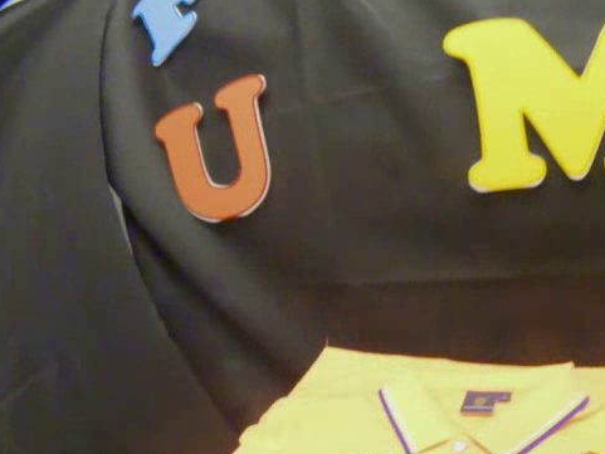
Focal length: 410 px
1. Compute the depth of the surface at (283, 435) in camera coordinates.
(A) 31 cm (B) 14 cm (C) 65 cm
A
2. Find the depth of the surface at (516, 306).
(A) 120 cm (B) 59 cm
B
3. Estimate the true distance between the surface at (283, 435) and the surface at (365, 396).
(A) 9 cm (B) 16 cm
A
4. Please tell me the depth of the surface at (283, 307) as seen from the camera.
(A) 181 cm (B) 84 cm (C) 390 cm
B
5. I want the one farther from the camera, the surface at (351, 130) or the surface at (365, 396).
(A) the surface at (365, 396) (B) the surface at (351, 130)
B
